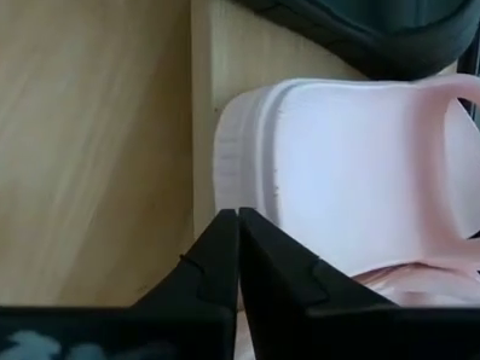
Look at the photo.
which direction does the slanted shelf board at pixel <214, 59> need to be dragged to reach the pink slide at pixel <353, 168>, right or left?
right
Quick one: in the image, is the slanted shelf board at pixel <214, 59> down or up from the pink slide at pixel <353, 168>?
up
